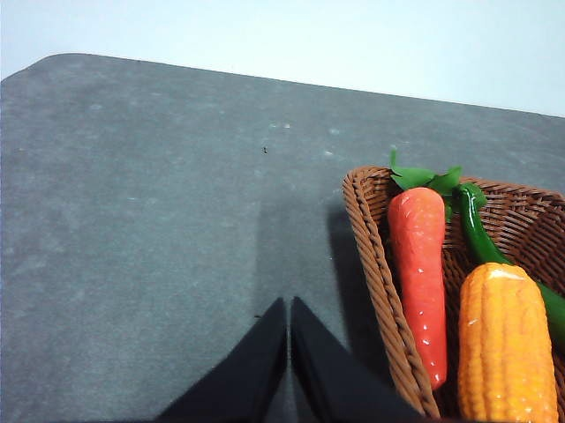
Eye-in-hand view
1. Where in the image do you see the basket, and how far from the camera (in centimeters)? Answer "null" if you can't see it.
(375, 265), 23.1 centimetres
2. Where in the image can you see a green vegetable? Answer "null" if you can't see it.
(481, 239)
